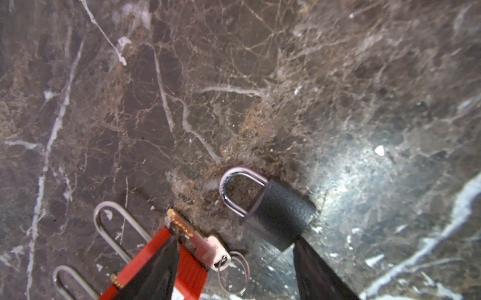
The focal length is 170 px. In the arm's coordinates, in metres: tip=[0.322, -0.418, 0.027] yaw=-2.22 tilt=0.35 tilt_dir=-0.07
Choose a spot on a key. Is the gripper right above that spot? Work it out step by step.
Key: pixel (208, 246)
Going straight down, the gripper lands at: (237, 228)
Error right in the image: about -0.018 m
Error up in the image: about -0.014 m
Image right, in the arm's axes = (cos(yaw), sin(yaw)) = (cos(-2.22), sin(-2.22)) = (-0.605, -0.797)
Image up, in the arm's axes = (-sin(yaw), cos(yaw)) = (0.797, -0.605)
Move = error right * image right + error up * image up = -0.018 * (-0.605, -0.797) + (-0.014) * (0.797, -0.605) = (0.000, 0.023) m
Target = tip + move = (0.322, -0.418) + (0.000, 0.023) = (0.322, -0.395) m
Length of the move = sqrt(0.000^2 + 0.023^2) = 0.023 m
Lined up (within 0.02 m)? 0.023 >= 0.02, so no
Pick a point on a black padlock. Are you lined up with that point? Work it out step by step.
Black padlock: pixel (281, 215)
Going straight down, the gripper lands at: (237, 228)
Error right in the image: about 0.026 m
Error up in the image: about 0.019 m
Image right, in the arm's axes = (cos(yaw), sin(yaw)) = (cos(-2.22), sin(-2.22)) = (-0.605, -0.797)
Image up, in the arm's axes = (-sin(yaw), cos(yaw)) = (0.797, -0.605)
Move = error right * image right + error up * image up = 0.026 * (-0.605, -0.797) + 0.019 * (0.797, -0.605) = (-0.001, -0.032) m
Target = tip + move = (0.322, -0.418) + (-0.001, -0.032) = (0.321, -0.450) m
Length of the move = sqrt((-0.001)^2 + (-0.032)^2) = 0.032 m
Lined up (within 0.02 m)? 0.032 >= 0.02, so no
